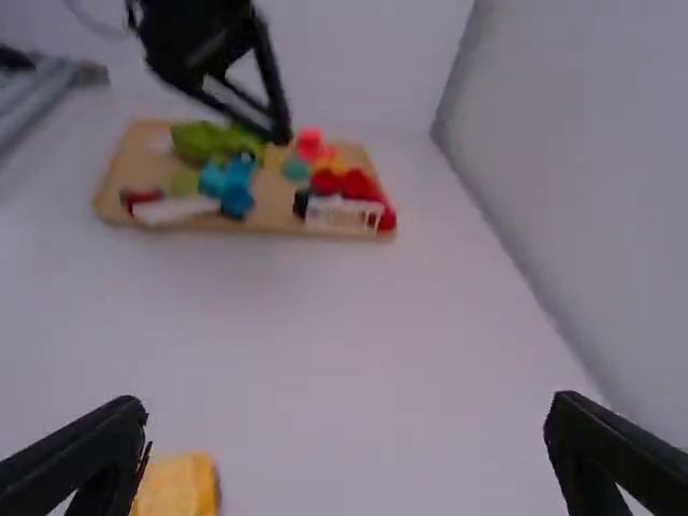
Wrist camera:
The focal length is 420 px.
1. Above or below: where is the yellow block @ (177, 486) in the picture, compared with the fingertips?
below
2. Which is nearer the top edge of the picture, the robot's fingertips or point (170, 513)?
the robot's fingertips
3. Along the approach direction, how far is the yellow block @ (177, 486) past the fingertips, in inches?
3.9
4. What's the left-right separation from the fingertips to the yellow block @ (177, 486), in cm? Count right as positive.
-10.3
